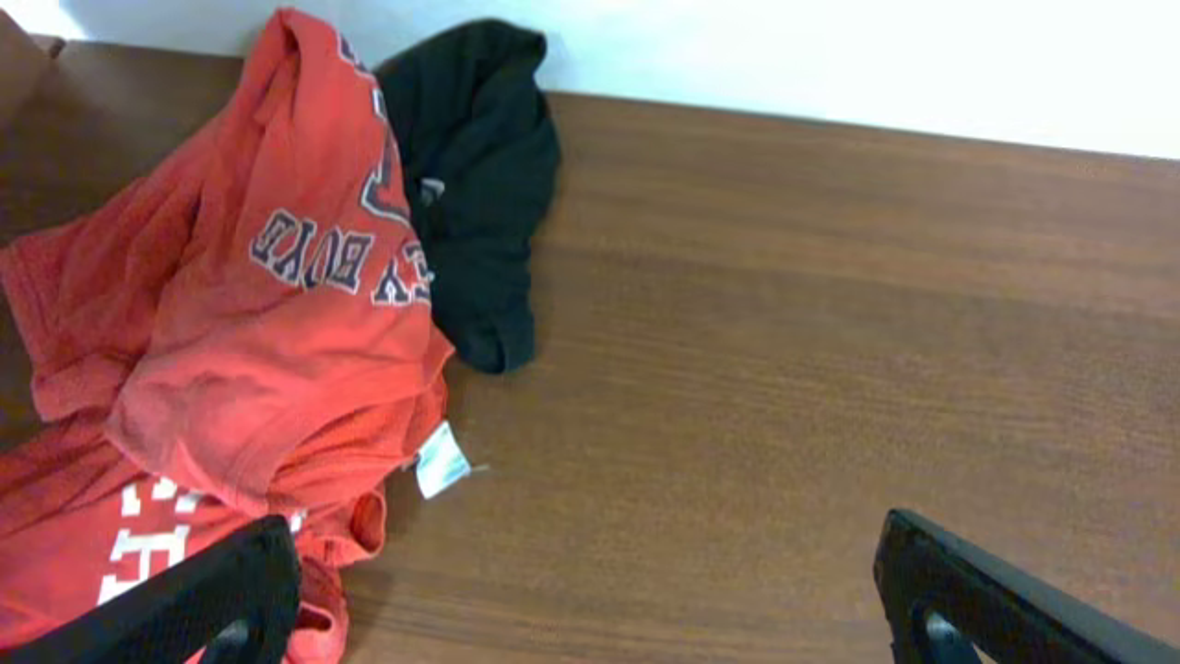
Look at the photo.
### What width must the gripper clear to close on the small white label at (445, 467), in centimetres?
Roughly 2.8 centimetres

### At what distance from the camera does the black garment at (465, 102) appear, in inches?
Roughly 17.0 inches

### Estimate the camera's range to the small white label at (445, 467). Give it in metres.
Roughly 0.371 metres

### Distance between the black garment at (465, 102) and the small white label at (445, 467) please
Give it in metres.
Roughly 0.257 metres

